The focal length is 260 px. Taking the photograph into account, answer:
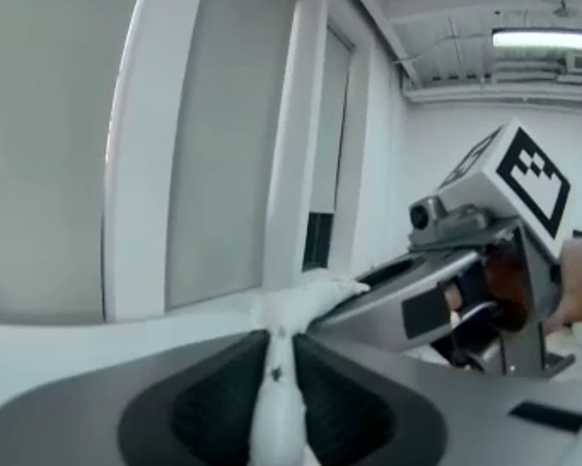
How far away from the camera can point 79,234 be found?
2.615 feet

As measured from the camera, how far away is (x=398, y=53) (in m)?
2.106

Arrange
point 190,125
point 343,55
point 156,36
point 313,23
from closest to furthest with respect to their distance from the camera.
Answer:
1. point 156,36
2. point 190,125
3. point 313,23
4. point 343,55

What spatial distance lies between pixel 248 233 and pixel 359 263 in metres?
1.226

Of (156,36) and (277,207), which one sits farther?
(277,207)

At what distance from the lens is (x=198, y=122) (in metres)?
1.088

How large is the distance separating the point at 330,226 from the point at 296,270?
2.556ft

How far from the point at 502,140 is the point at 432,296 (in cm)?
9.2

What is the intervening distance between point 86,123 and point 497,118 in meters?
3.665

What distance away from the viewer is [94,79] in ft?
2.276

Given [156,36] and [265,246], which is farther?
[265,246]

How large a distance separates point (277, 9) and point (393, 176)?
202.4cm

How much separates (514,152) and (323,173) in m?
1.937

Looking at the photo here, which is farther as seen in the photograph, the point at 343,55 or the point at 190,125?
the point at 343,55

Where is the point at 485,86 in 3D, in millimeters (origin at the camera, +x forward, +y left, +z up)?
(2103, -2081, 1493)

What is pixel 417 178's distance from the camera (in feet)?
9.816

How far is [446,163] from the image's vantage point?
2.776m

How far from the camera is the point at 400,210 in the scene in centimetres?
304.1

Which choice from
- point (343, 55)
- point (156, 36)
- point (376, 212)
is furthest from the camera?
point (376, 212)

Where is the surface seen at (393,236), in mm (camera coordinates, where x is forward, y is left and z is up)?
(2973, -1217, -53)

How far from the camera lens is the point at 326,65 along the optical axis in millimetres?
1764

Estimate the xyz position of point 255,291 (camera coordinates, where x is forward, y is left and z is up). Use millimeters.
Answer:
(1648, 229, -378)

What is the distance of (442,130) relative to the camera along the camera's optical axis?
275.4 cm
